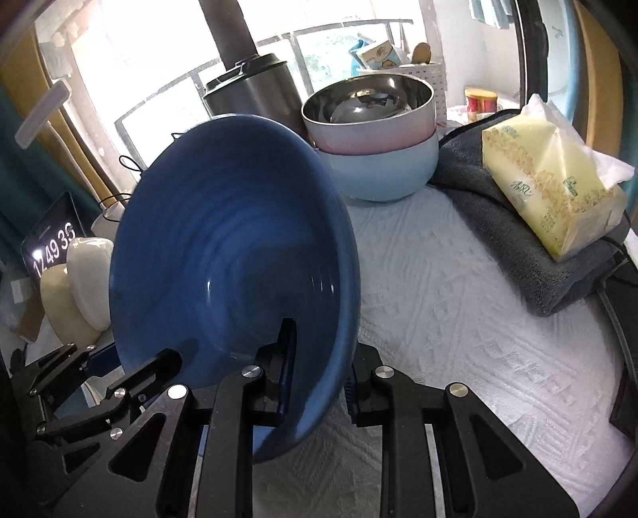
I need to know which is nearer the camera, the spot at (128, 126) or the spot at (139, 348). Format: JSON
Answer:
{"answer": "spot at (139, 348)"}
Estimate the camera's range to the pale blue bowl at (382, 171). [cm] Format: JSON
Answer:
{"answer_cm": 17.9}
Is the spot at (478, 158) farther from the camera than the white textured worktop at (458, 319), or is it the other way around? Format: JSON
Answer:
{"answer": "spot at (478, 158)"}
From where this photo was taken, how far away is the spot at (139, 228), in cm? Format: JSON
Answer:
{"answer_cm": 13.5}
Let me check the distance from the spot at (168, 267) to the pale blue bowl at (382, 171). [cm] Format: JSON
Answer:
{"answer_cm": 17.7}
